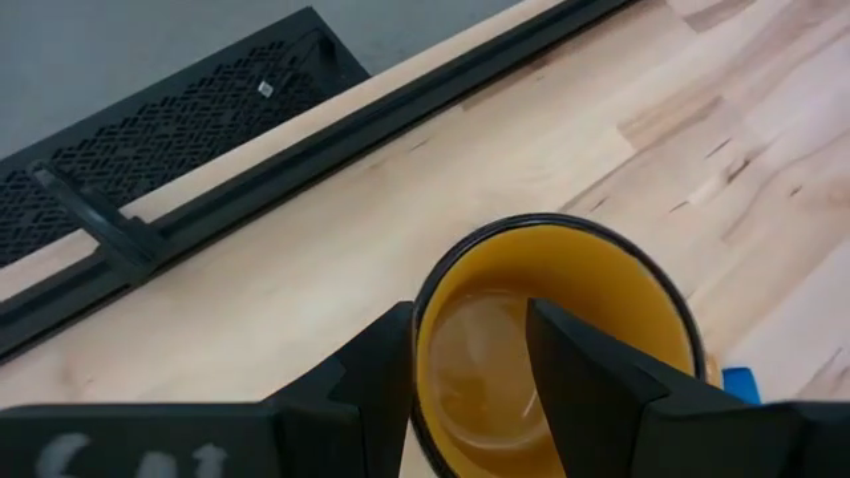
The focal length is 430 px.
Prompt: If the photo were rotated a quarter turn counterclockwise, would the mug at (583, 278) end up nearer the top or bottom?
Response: top

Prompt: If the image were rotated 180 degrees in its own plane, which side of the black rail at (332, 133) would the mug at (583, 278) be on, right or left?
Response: left

